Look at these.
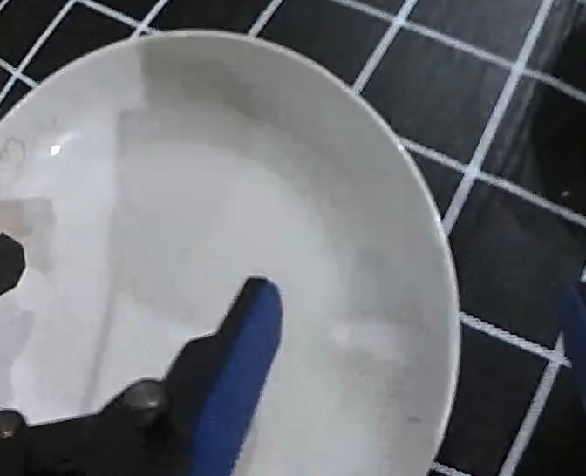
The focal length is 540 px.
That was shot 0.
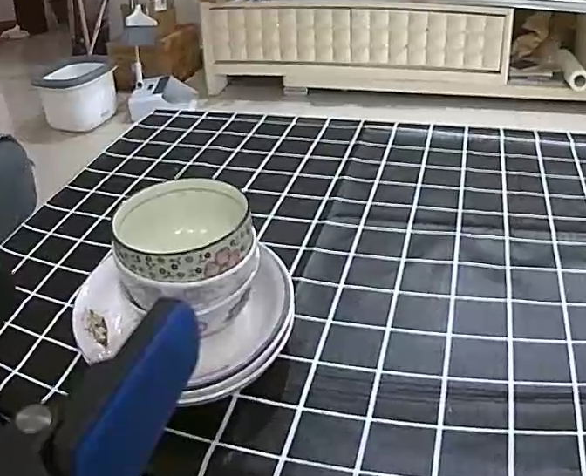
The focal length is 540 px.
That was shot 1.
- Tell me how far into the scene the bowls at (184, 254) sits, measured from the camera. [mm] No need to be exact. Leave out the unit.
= 338
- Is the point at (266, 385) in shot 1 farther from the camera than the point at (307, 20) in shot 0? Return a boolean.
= True
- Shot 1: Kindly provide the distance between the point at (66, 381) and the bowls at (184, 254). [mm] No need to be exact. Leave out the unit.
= 184
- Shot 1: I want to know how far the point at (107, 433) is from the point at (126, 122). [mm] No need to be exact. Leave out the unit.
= 1924
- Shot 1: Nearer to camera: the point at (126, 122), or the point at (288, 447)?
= point at (288, 447)
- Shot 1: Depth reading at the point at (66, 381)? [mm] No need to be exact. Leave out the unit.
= 412
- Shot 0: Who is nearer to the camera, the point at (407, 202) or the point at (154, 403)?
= point at (154, 403)
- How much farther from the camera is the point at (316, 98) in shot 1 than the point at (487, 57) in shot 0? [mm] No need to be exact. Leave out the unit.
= 1740
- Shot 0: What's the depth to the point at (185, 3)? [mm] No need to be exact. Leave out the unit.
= 210
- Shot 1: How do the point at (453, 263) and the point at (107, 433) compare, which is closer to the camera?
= point at (107, 433)
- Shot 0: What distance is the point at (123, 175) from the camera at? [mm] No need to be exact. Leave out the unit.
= 180
